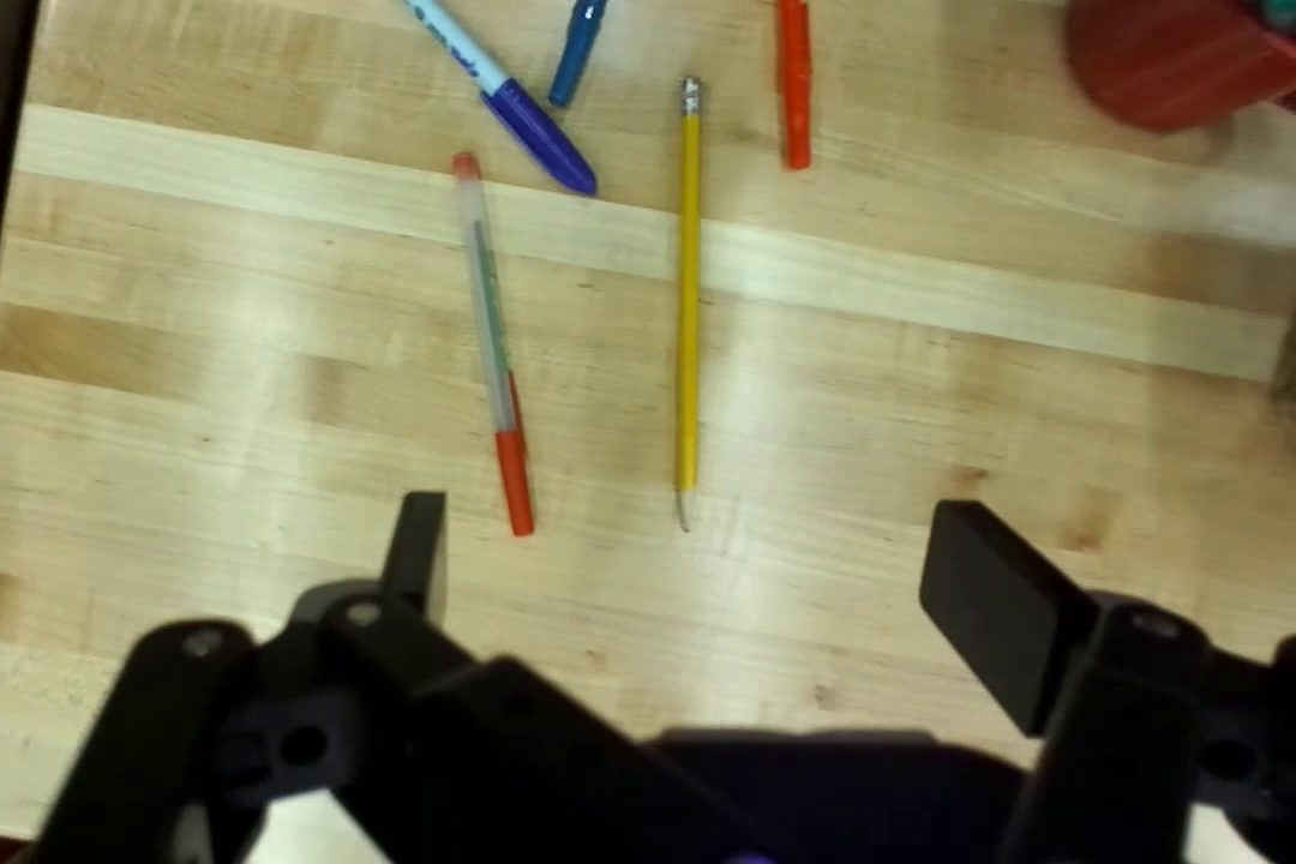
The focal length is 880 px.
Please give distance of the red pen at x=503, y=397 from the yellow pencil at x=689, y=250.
About 92 millimeters.
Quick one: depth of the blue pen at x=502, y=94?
About 334 millimeters.
